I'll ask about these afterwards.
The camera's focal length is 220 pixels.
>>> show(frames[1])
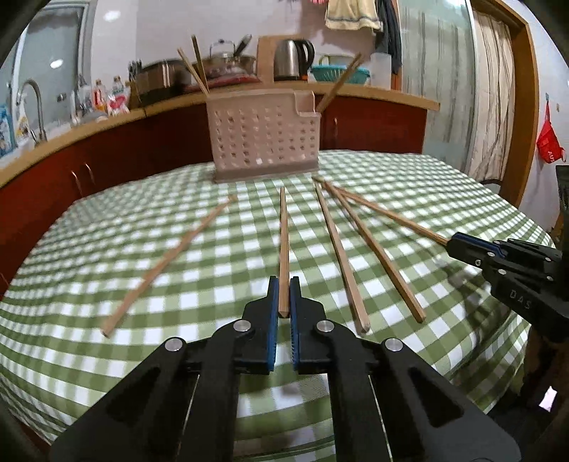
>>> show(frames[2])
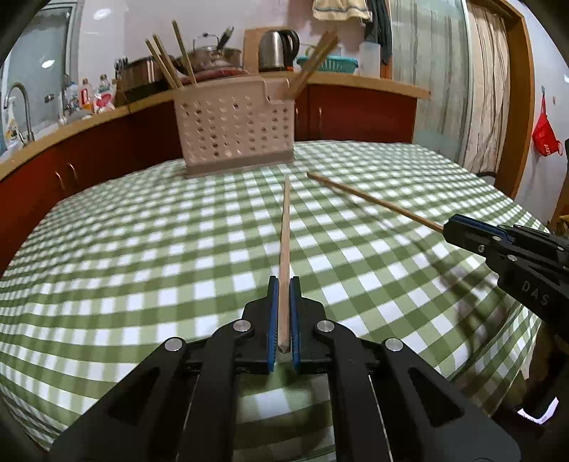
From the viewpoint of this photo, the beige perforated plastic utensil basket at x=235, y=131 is 296 millimeters away.
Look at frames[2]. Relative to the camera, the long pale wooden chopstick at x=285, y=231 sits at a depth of 181 millimeters.
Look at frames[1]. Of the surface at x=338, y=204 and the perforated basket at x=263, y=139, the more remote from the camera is the perforated basket at x=263, y=139.
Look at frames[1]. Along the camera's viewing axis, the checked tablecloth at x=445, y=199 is 289 millimeters out.
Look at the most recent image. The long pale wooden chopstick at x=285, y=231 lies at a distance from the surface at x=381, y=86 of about 635 millimeters.
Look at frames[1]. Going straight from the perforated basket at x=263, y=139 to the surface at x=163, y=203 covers 185 millimeters.
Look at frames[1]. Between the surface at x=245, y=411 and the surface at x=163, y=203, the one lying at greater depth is the surface at x=163, y=203.
